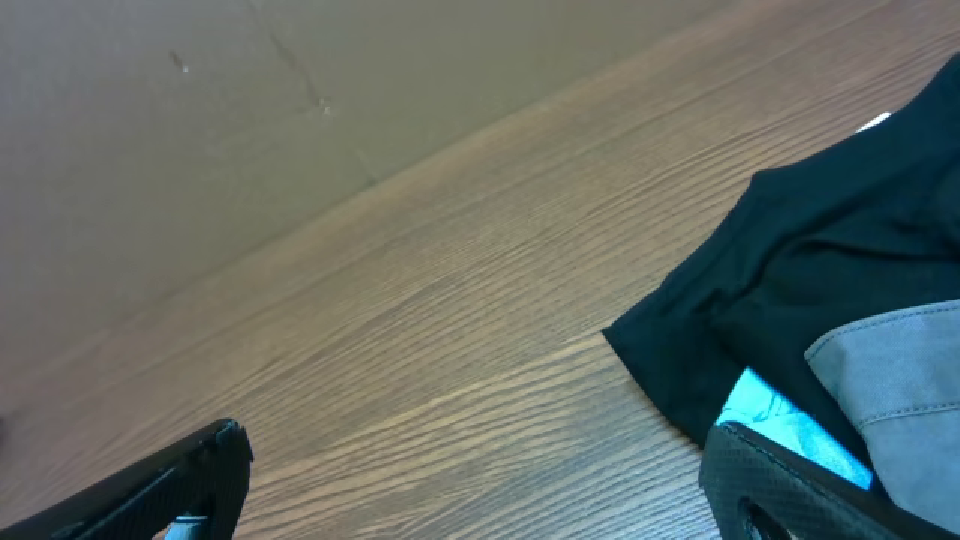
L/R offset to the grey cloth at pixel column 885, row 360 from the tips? 0.149 m to the right
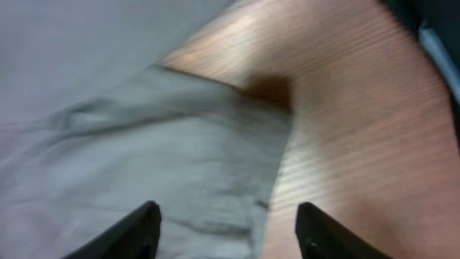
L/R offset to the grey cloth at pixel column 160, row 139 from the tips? 0.071 m to the left
